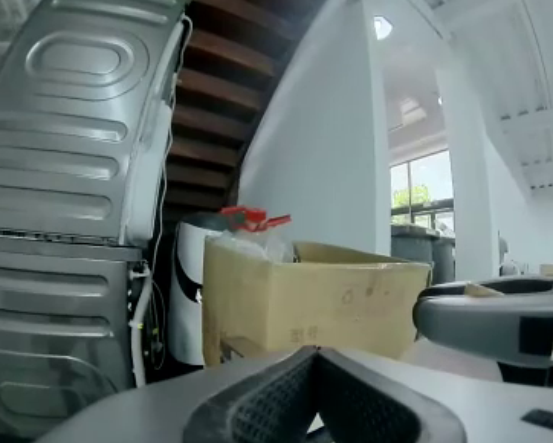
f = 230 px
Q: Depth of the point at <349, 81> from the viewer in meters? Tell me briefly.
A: Roughly 1.07 meters.
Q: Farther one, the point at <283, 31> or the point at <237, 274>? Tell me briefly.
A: The point at <283, 31>, by depth.
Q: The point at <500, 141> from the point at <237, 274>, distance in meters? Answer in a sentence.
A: The distance is about 3.89 meters.
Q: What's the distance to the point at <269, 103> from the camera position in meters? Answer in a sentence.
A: I'd say 1.71 meters.
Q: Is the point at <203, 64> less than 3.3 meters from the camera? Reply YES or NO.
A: YES
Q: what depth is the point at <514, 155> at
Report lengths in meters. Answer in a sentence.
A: I'd say 2.44 meters.
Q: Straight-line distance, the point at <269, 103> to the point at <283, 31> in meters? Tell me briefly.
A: About 0.53 meters, straight-line.
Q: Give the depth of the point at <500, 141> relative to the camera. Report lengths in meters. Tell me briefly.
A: 2.28 meters or so.
